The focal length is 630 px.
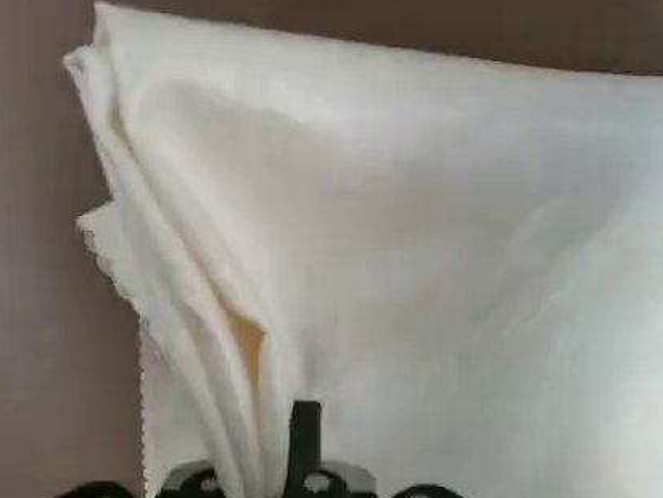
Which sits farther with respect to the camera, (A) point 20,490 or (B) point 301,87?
(A) point 20,490

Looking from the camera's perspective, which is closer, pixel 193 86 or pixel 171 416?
pixel 193 86

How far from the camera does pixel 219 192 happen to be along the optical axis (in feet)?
0.50

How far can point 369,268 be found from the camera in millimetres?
178

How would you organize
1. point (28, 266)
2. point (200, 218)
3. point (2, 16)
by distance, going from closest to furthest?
point (200, 218) → point (2, 16) → point (28, 266)

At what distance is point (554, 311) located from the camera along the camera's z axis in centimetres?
20.0

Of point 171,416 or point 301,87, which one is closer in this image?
point 301,87

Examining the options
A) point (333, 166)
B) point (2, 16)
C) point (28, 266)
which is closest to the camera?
point (333, 166)

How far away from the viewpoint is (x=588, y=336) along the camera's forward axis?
0.21 metres

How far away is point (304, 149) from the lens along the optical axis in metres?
0.16

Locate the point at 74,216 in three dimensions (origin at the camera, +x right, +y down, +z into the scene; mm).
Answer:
(-92, -12, 221)

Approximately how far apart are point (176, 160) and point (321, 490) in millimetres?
80

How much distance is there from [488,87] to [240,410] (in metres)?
0.11

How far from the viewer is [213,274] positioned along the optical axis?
0.14m

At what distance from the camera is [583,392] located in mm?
211

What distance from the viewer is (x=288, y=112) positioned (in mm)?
157

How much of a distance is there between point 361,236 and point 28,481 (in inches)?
6.81

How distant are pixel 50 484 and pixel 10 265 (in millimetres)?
90

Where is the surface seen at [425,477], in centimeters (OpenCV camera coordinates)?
(2.9, 7.1, 19.5)

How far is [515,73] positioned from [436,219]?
0.154 feet

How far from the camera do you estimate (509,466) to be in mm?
206

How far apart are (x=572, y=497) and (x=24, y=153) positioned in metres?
0.22

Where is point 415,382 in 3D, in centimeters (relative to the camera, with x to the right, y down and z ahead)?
(2.5, 4.0, 19.0)
